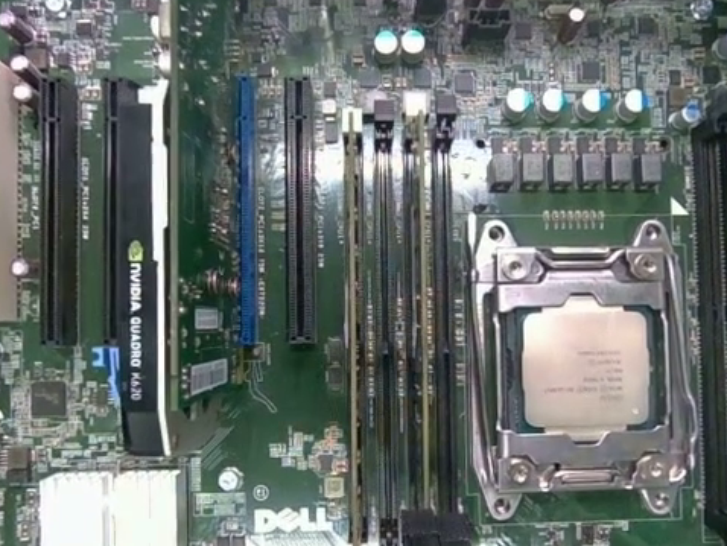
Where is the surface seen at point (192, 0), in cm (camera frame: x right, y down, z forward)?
(-4.2, -6.7, 15.5)

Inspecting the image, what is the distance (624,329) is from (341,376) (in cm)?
9.8

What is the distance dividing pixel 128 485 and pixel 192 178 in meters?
0.108

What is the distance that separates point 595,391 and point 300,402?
10.0 cm

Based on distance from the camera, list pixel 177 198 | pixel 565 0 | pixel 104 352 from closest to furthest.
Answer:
pixel 177 198
pixel 104 352
pixel 565 0

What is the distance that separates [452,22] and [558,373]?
0.424 feet

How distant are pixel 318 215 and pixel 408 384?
0.216 ft

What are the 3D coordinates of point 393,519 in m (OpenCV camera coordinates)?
(0.010, 0.083, 0.197)

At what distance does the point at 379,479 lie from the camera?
20.0 centimetres

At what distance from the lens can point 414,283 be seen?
0.208 metres

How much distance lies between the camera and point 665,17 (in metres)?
0.217

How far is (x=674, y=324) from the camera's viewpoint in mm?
204

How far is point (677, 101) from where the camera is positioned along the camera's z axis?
0.211 m

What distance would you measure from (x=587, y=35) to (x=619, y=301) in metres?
0.097

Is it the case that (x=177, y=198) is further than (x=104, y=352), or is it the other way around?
(x=104, y=352)

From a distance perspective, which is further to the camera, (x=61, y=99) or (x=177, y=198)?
(x=61, y=99)

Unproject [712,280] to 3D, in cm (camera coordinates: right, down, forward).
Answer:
(12.3, 0.3, 20.4)

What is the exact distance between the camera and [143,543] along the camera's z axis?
0.194 meters

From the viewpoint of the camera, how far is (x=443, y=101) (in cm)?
19.6

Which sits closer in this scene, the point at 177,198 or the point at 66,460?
the point at 177,198

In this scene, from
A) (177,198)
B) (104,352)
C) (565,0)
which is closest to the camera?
(177,198)

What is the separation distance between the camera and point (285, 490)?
0.203 metres

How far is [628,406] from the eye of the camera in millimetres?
197
